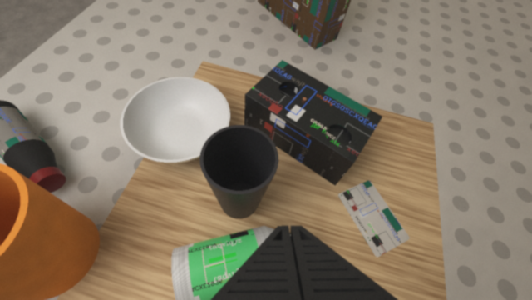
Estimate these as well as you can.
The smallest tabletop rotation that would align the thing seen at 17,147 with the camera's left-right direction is 42 deg.
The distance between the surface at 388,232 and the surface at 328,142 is 139 mm.
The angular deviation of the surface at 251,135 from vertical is 6 deg.
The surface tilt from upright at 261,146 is 5 deg.
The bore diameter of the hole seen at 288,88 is 26 mm.
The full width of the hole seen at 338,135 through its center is 32 mm.
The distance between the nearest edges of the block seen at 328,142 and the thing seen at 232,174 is 63 mm.
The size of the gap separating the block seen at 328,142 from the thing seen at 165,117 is 20 mm.
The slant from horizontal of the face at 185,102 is 39 deg.
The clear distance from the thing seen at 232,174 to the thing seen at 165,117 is 33 mm.
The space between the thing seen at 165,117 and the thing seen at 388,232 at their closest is 169 mm.
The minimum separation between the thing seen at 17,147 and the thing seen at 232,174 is 178 mm.
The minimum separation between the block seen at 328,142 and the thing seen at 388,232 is 12 mm.
